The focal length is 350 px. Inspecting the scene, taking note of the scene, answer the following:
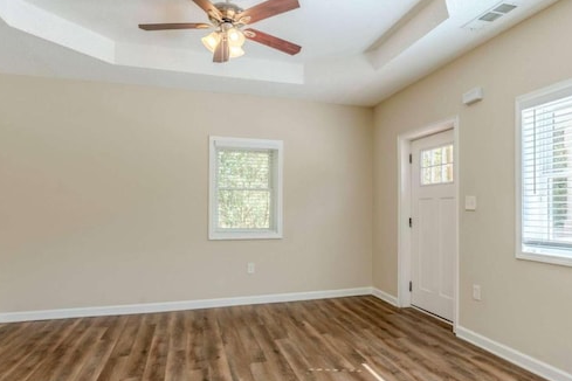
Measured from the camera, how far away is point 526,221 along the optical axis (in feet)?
8.41

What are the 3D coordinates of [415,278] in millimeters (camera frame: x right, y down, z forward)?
(1575, 1072, 4095)

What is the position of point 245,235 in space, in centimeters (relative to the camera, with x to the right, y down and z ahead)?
(-50, 57, 439)

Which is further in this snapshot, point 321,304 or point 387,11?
point 321,304

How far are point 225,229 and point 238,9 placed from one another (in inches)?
102

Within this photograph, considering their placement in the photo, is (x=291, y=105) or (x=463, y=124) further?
(x=291, y=105)

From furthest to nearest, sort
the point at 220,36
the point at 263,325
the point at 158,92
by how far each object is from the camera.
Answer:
the point at 158,92, the point at 263,325, the point at 220,36

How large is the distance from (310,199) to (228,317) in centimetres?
180

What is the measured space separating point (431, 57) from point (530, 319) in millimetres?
2410

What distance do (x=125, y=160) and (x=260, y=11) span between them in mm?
2483

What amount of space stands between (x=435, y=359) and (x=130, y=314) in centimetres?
320

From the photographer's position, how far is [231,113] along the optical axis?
4437mm

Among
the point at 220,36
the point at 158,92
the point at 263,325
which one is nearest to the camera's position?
the point at 220,36

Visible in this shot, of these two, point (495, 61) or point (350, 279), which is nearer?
point (495, 61)

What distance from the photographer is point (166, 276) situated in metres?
4.12

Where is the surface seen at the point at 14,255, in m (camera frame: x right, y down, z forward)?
(-2.83, 0.69, 3.81)

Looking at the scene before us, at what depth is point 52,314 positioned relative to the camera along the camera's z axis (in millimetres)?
3846

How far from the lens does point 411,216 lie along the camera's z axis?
4.21 metres

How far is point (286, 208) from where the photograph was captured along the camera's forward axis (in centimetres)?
455

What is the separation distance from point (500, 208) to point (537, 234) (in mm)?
364

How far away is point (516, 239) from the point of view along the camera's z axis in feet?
8.57

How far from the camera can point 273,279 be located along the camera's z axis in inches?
175

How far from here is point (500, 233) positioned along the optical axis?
9.09 ft
